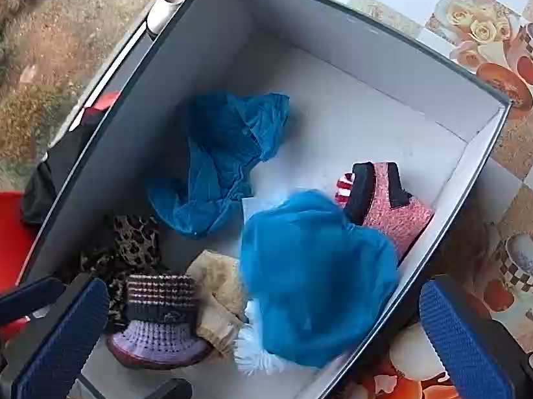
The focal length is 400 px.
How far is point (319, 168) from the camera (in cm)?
29.7
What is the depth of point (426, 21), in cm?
29.5
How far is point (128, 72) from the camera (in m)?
0.809
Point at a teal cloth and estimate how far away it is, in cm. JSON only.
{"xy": [318, 273], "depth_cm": 19.5}
